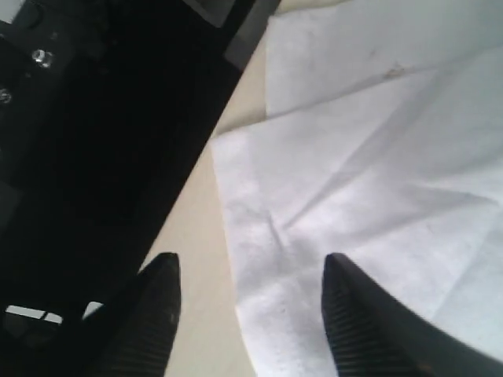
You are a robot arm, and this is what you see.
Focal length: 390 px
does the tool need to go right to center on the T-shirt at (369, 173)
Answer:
Yes.
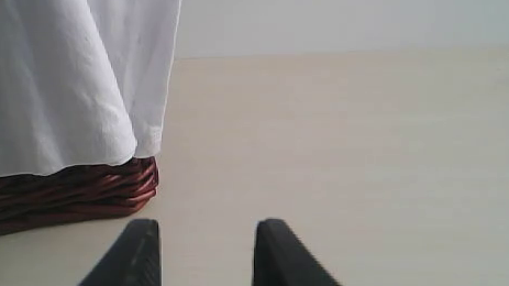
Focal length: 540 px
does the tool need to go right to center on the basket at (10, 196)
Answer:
No.
